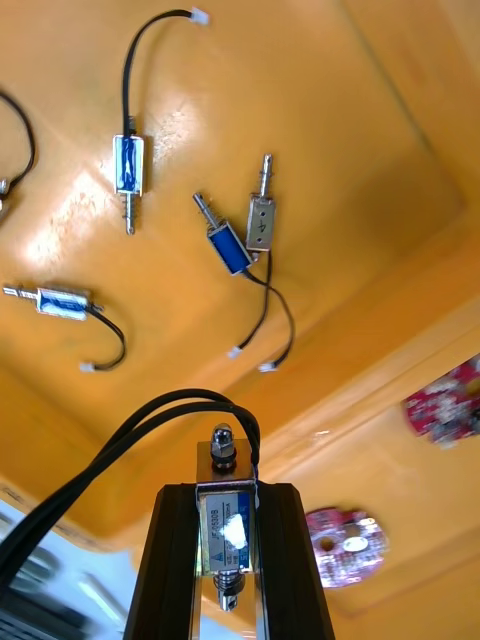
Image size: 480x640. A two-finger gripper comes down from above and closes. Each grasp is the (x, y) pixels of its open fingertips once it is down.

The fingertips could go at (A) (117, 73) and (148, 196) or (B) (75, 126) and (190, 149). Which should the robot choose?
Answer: B

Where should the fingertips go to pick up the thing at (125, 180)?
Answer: [[98, 149], [167, 157]]

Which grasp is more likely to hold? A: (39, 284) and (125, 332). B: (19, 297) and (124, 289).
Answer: B

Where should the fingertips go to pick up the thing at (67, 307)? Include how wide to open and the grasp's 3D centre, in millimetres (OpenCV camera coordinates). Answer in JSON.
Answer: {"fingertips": [[57, 330], [106, 277]], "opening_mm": 53, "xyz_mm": [-96, -4, 252]}

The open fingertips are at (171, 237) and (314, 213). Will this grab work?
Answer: Yes

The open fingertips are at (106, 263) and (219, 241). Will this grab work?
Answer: No

